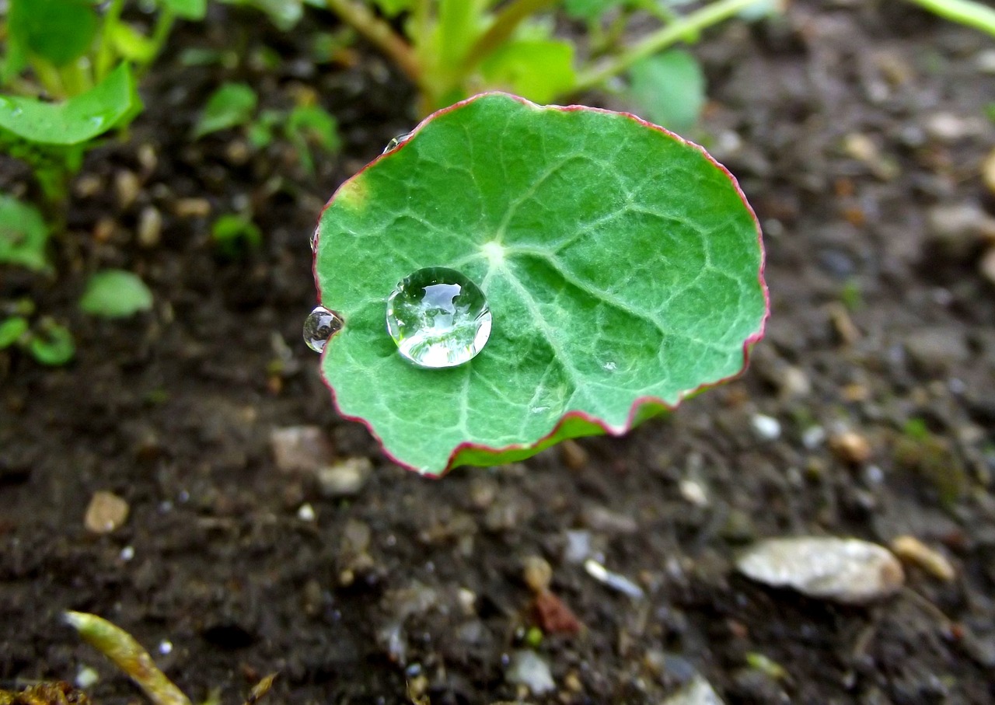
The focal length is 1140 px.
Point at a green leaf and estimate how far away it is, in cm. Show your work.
Position in the image: (550, 277)
Edge pixels: (323, 305), (757, 241)
Span in pixels = √((757 - 323)² + (305 - 241)²) = 439 px
Actual span ≈ 3.8 cm
Depth = focal length × actual span / span in pixels = 1140 × 3.8 / 439 = 9.9 cm
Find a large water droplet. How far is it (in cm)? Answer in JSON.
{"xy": [438, 317], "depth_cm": 9.7}
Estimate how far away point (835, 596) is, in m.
0.116
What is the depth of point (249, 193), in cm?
14.5
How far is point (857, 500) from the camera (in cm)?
12.8
